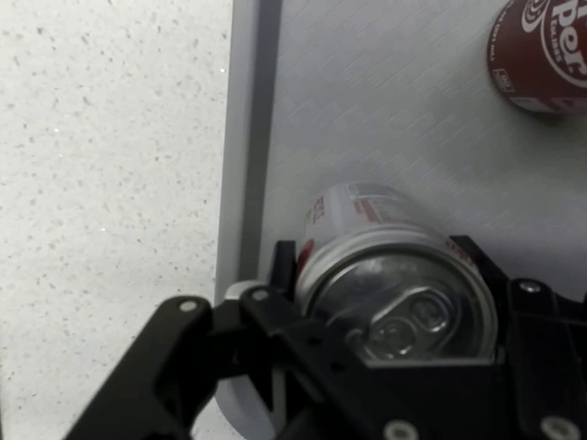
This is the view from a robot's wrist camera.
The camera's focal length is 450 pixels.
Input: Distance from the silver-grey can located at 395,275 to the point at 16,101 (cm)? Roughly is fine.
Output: 21
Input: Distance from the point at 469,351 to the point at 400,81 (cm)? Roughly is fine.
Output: 14
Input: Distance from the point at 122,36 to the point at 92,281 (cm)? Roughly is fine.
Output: 13
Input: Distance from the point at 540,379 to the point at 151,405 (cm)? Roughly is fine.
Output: 7
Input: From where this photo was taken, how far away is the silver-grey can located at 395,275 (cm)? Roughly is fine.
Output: 12
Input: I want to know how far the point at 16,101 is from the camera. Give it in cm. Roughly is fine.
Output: 22
